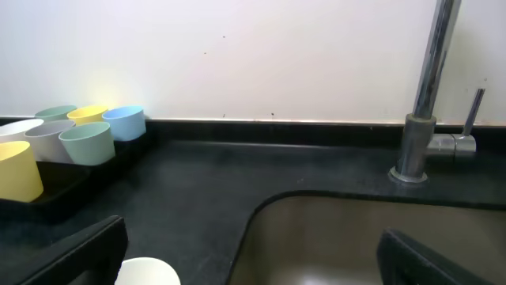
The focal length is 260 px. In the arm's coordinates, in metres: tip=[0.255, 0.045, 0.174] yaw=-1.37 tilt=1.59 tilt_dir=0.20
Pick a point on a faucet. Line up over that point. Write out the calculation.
Faucet: pixel (432, 64)
Spot straight below the gripper: below the picture
Error right in the picture ≈ 0.221 m
Error up in the picture ≈ 0.265 m
Picture right, in the arm's axes = (cos(yaw), sin(yaw)) = (cos(-1.37), sin(-1.37)) = (0.199, -0.980)
Picture up, in the arm's axes = (-sin(yaw), cos(yaw)) = (0.980, 0.199)
Move = error right × picture right + error up × picture up = 0.221 × (0.199, -0.980) + 0.265 × (0.980, 0.199) = (0.304, -0.164) m
Target = tip + move = (0.255, 0.045) + (0.304, -0.164) = (0.559, -0.119) m
Distance to move = √(0.304² + (-0.164)²) = 0.345 m
Already lined up (within 0.02 m)? 0.345 ≥ 0.02, so no
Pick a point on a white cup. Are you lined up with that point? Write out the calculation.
White cup: pixel (149, 272)
Spot straight below the gripper: below the picture
Error right in the picture ≈ -0.121 m
Error up in the picture ≈ 0.100 m
Picture right, in the arm's axes = (cos(yaw), sin(yaw)) = (cos(-1.37), sin(-1.37)) = (0.199, -0.980)
Picture up, in the arm's axes = (-sin(yaw), cos(yaw)) = (0.980, 0.199)
Move = error right × picture right + error up × picture up = -0.121 × (0.199, -0.980) + 0.100 × (0.980, 0.199) = (0.074, 0.138) m
Target = tip + move = (0.255, 0.045) + (0.074, 0.138) = (0.329, 0.183) m
Distance to move = √(0.074² + 0.138²) = 0.157 m
Lined up (within 0.02 m)? 0.157 ≥ 0.02, so no
